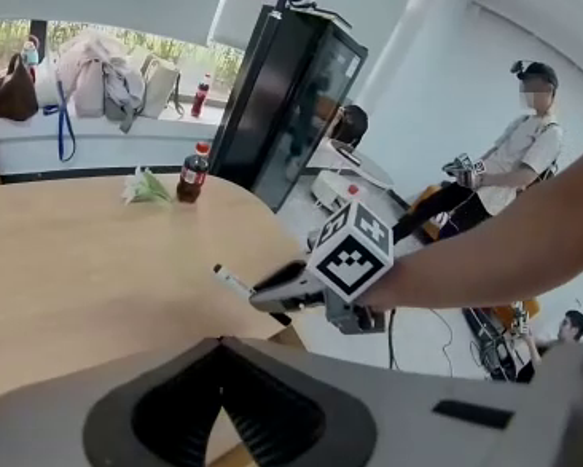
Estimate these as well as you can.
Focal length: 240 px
Quick sanity check: the black refrigerator seen at column 290, row 98 more than 2000 mm out from the camera? (yes/no)

No.

I need to know: is point column 39, row 69 nearer the camera than point column 61, row 163 is? (yes/no)

Yes.

Judging from the image, how far is point column 39, row 69 from the black refrigerator seen at column 290, row 98, in mm? Just the number.

1067

Where along the depth axis is point column 80, row 153, counting from the camera, in mm? Just the number.

773

Point column 392, row 303 or point column 242, row 179: which one is farther away from the camera?

point column 242, row 179

Estimate depth: point column 424, row 96. I need it in mm. Just the number.

2342

Quick one: depth of point column 166, row 168, in mm? Just the number.

1203

